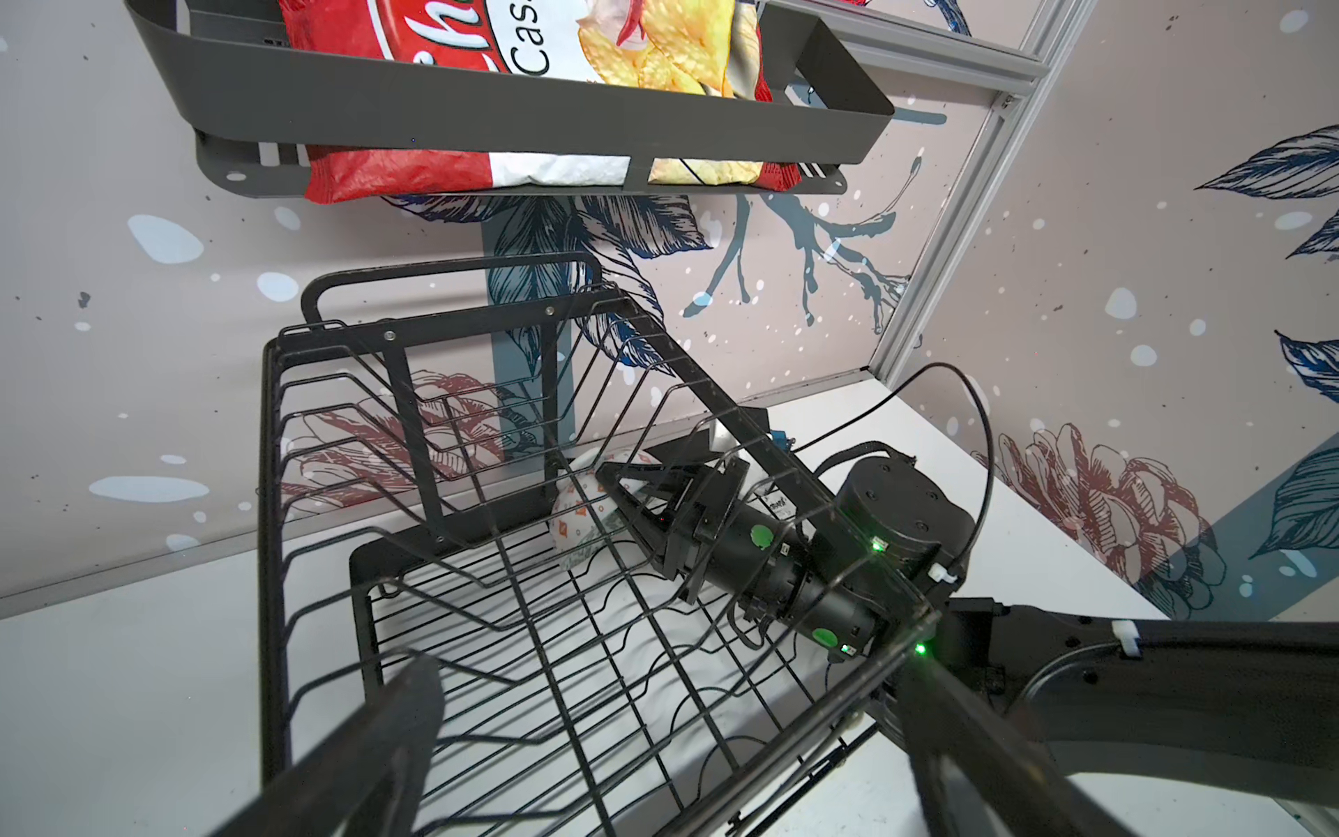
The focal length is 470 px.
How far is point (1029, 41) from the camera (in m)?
0.57
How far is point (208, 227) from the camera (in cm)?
31.9
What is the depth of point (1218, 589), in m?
0.53
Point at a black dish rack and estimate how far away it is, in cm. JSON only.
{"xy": [267, 100], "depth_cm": 17.7}
